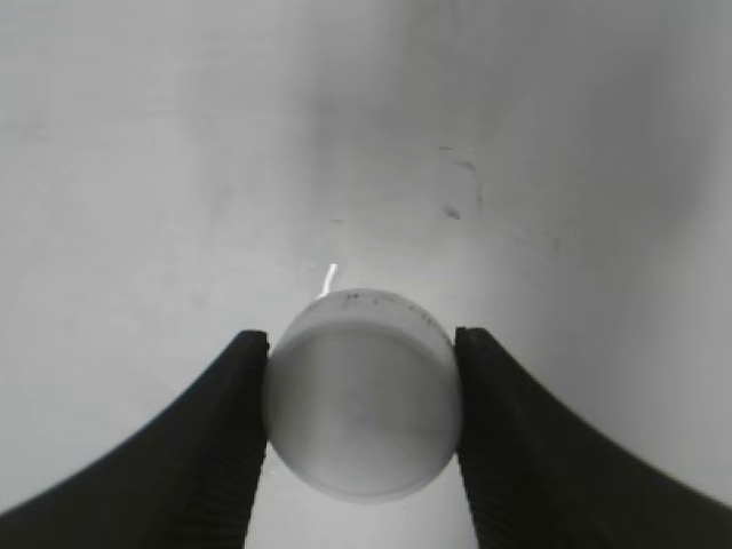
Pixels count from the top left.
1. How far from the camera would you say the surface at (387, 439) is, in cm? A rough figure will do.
10
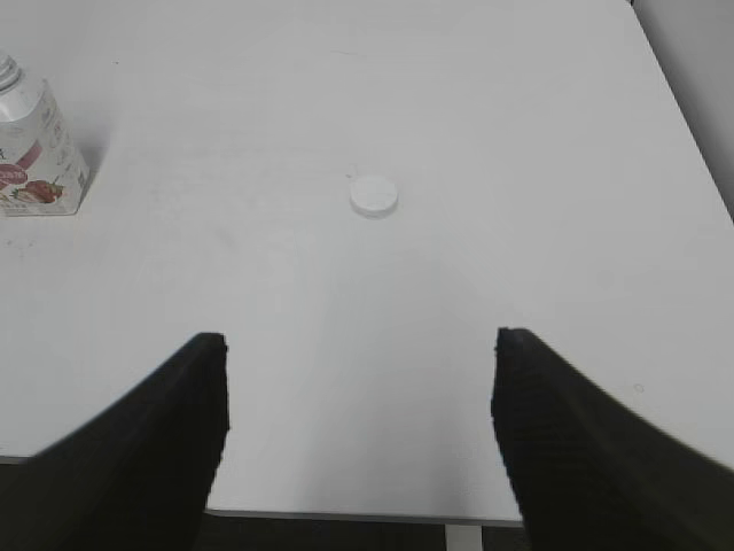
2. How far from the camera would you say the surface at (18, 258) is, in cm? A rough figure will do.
43
